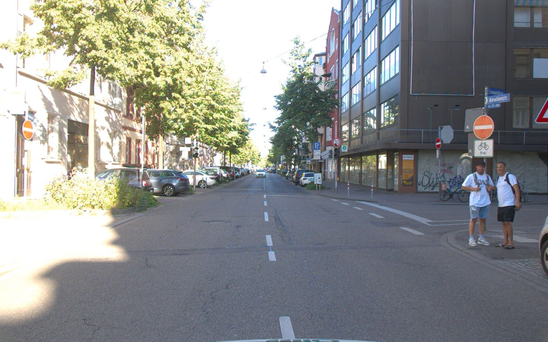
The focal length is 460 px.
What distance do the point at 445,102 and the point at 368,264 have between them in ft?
79.8

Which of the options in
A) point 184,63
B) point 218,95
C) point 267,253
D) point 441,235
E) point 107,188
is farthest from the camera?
point 218,95

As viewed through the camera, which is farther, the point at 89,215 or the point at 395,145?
the point at 395,145

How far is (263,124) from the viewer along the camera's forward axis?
64.8m

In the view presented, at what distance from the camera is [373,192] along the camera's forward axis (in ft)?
97.4

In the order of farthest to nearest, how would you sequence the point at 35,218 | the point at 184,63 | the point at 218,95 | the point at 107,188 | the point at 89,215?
the point at 218,95 > the point at 184,63 > the point at 107,188 > the point at 89,215 > the point at 35,218

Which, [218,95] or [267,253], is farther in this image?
[218,95]

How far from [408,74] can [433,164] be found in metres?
5.76

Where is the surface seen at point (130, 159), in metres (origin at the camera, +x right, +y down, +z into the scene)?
(-12.36, -0.71, 38.37)

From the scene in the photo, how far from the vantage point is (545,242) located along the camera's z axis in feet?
23.6

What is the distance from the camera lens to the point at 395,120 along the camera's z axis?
31.1m

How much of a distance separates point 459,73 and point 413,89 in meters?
3.13

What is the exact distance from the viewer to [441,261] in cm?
807

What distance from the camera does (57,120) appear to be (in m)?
24.9

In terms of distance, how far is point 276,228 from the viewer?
38.7ft

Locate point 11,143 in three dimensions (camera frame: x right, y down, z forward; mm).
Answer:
(-11733, -1043, 20280)

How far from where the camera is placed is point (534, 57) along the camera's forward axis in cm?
3331

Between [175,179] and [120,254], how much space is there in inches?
705

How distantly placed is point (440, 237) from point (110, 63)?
39.5 ft

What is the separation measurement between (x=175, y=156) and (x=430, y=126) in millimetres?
36136

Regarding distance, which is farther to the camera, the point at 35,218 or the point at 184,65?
the point at 184,65

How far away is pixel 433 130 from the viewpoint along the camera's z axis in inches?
1160

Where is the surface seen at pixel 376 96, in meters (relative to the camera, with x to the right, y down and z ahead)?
(7.63, -5.32, 35.83)
